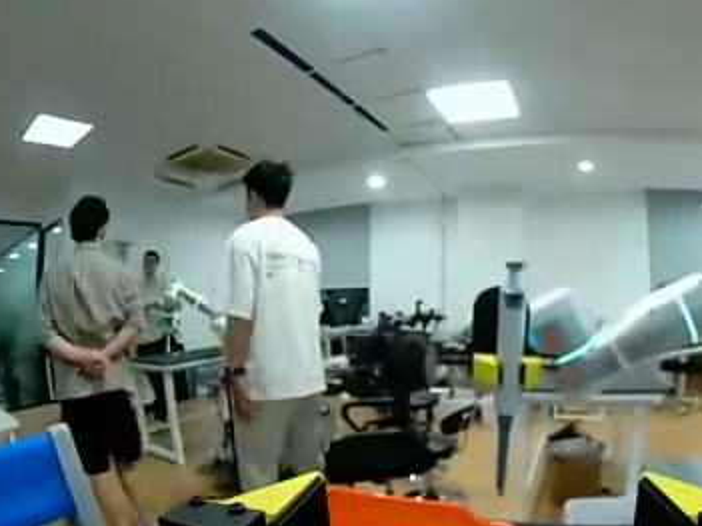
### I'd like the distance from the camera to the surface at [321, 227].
6357 mm.

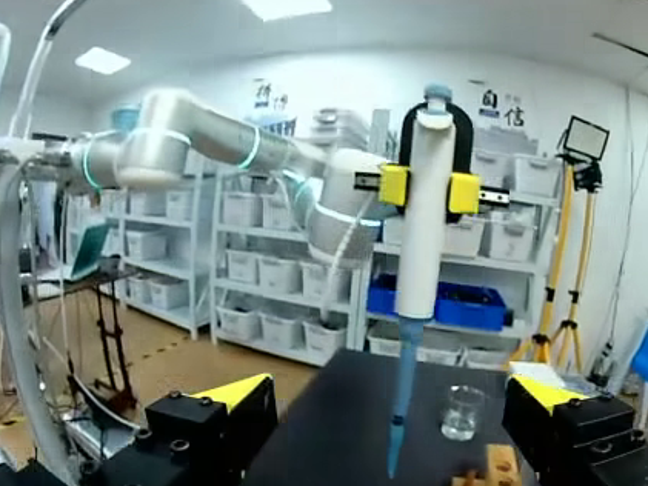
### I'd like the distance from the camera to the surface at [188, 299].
3030 mm.

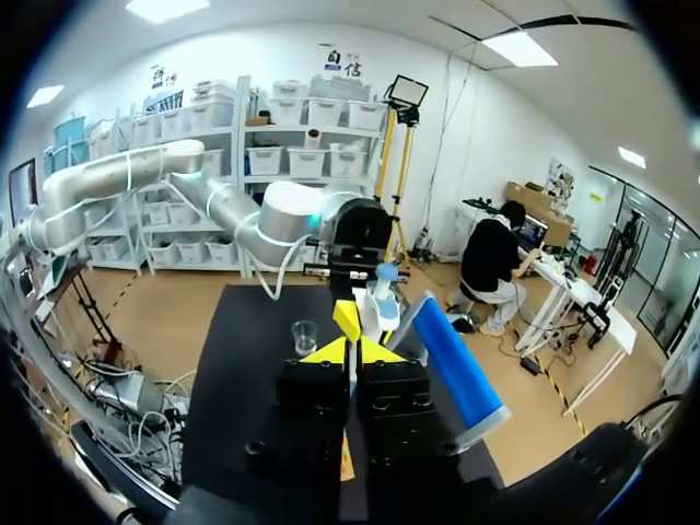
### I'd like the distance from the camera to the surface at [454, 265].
2774 mm.

